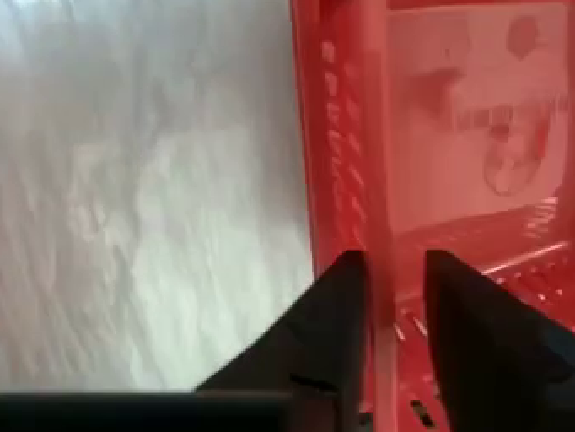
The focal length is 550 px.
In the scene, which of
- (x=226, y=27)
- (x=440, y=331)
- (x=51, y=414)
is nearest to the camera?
(x=51, y=414)

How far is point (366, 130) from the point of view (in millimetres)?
97

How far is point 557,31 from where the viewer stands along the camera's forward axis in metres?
0.182

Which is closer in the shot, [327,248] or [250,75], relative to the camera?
[327,248]

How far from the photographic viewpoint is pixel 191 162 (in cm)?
18.5

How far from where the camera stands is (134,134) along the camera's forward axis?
17.8cm

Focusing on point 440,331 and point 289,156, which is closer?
point 440,331

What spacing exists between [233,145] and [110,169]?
3.9 cm

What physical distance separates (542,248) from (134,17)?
0.551 feet

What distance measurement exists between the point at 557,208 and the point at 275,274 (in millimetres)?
114

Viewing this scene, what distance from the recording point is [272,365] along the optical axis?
0.063m

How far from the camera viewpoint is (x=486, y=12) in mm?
174

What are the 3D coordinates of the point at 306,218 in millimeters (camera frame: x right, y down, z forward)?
(7, 1, 200)

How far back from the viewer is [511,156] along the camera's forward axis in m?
0.196

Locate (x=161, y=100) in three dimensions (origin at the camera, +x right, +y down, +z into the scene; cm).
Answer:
(-3.9, -3.6, 17.6)

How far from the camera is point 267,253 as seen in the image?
0.203 m

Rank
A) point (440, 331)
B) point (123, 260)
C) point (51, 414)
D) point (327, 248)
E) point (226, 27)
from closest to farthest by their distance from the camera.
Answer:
point (51, 414) → point (440, 331) → point (327, 248) → point (226, 27) → point (123, 260)

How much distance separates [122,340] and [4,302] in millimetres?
40

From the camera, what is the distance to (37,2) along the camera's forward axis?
0.160 metres

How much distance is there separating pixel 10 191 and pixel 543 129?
7.21 inches

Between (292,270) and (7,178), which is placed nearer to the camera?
(7,178)

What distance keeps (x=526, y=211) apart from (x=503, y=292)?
138mm

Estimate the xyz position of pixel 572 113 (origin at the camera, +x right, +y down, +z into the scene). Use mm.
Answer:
(108, -39, 195)
